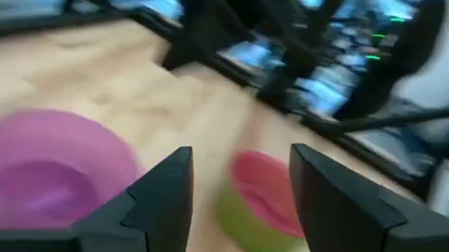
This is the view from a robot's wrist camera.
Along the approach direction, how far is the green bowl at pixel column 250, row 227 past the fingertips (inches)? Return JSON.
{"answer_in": 6.7}
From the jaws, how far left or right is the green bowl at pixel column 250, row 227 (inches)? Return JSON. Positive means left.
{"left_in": -1.2}
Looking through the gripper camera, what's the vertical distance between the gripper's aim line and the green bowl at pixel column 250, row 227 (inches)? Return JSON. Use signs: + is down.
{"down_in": 6.7}
